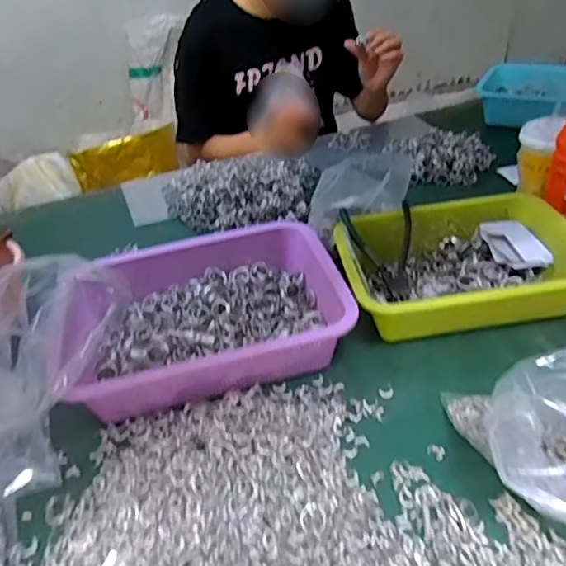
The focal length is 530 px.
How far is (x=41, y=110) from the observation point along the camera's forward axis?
1724 mm

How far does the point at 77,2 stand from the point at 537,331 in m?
1.527

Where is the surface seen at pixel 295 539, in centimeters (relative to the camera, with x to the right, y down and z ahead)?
(1.0, 19.7, 40.7)

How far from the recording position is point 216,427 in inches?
19.77

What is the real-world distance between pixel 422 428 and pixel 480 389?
0.083m

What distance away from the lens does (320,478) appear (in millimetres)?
451

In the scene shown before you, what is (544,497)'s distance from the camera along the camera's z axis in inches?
14.28

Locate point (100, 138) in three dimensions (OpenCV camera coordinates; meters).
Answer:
(-0.558, -0.442, 1.619)

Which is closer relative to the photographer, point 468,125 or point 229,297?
point 229,297

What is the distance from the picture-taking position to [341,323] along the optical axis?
522 millimetres

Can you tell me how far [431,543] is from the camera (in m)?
0.408

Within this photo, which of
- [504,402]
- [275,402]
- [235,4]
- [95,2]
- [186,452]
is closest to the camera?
[504,402]

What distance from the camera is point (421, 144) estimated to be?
0.938m

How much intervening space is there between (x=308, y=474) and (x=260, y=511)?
5.0 centimetres

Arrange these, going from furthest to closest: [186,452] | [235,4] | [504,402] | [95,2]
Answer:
1. [95,2]
2. [235,4]
3. [186,452]
4. [504,402]

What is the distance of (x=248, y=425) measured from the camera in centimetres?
50.1

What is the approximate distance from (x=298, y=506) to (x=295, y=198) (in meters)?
0.494

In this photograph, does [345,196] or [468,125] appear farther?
[468,125]

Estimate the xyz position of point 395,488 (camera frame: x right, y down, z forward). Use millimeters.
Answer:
(96, 174, 451)

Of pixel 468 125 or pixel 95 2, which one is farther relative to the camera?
pixel 95 2

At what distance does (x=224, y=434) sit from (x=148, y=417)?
0.085 meters

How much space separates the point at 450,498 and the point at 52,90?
1725 millimetres

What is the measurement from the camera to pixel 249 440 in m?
0.482
